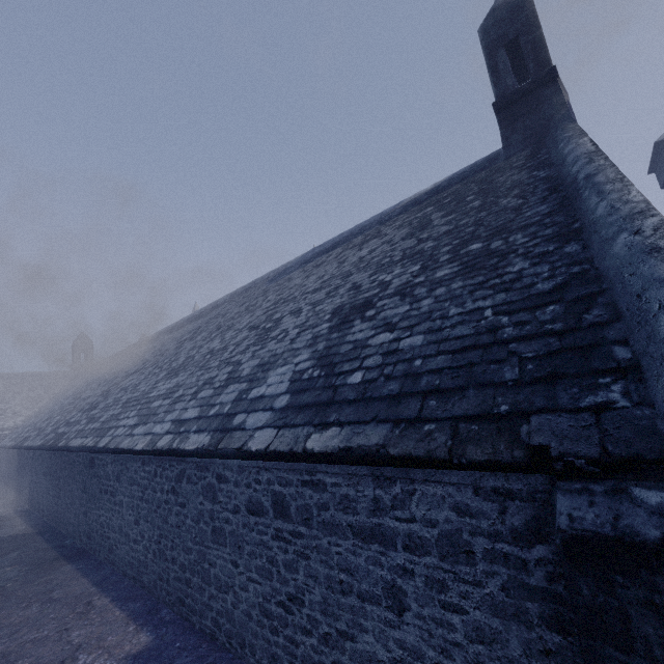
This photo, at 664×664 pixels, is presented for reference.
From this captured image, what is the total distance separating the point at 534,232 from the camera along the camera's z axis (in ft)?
14.8

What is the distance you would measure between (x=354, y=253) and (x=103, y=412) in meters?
10.5

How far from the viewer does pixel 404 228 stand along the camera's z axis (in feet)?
26.5

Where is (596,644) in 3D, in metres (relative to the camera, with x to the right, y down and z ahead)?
(1.53, 1.81, 1.92)

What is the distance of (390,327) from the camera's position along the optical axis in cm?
480

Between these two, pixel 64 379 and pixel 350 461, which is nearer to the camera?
pixel 350 461

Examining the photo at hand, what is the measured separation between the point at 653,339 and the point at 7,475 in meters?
30.8

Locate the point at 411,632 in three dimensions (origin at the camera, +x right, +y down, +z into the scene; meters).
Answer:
(0.72, 2.72, 3.01)

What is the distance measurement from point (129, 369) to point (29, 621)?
1240 cm

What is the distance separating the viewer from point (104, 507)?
867 cm

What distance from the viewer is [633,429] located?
2066 millimetres

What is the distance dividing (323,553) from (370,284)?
4484 millimetres

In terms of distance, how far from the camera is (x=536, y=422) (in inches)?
96.6

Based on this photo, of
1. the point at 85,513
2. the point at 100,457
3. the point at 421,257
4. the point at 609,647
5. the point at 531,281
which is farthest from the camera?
the point at 85,513

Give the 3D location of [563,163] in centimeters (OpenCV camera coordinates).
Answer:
(382, -278, 547)

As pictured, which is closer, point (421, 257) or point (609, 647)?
point (609, 647)

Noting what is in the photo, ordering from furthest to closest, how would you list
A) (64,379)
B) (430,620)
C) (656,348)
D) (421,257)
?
(64,379) → (421,257) → (430,620) → (656,348)

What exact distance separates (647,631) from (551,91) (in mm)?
9395

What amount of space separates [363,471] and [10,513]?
20.5 m

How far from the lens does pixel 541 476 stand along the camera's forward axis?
2.45 meters

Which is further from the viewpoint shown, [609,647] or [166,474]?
[166,474]

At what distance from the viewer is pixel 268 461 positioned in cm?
420

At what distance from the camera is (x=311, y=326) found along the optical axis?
6.62m
